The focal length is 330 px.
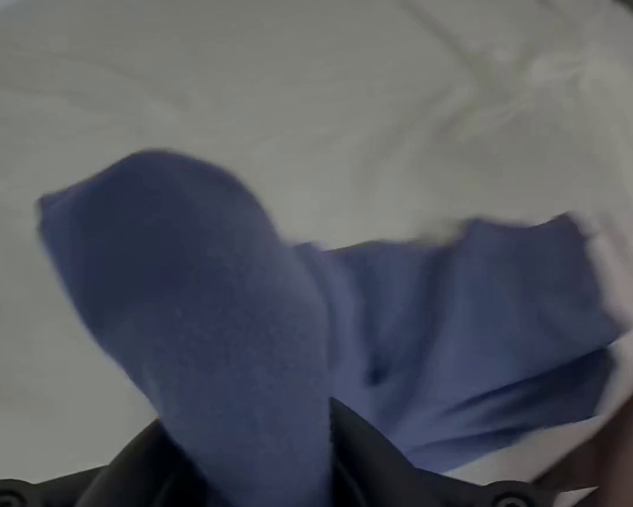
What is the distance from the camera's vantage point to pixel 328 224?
0.248m

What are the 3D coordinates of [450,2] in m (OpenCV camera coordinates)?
(0.224, -0.368, 0.389)

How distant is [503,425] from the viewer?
19.3 cm

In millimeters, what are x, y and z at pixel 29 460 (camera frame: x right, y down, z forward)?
(-208, 169, 156)

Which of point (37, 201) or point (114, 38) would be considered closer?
point (37, 201)

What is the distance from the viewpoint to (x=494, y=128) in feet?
0.991

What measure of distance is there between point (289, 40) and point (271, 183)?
0.664 ft

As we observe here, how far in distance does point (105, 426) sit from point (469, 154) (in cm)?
37.3

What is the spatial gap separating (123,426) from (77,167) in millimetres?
233

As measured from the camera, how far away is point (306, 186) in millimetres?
257

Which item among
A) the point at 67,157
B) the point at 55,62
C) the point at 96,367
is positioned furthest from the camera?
the point at 55,62

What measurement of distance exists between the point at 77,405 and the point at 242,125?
26.7cm

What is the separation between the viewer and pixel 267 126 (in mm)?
276

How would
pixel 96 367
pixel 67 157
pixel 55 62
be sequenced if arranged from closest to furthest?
pixel 96 367
pixel 67 157
pixel 55 62

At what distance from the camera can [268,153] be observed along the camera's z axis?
266 mm

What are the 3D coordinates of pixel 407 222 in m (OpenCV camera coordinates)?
(0.071, -0.023, 0.255)

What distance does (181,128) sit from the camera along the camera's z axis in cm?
26.9

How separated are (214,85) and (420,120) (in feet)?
0.674

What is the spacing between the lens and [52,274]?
211mm

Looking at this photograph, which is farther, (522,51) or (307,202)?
(522,51)

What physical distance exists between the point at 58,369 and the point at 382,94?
1.231 ft

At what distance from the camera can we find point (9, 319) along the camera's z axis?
0.192 m

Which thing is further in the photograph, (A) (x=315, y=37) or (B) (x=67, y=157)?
(A) (x=315, y=37)
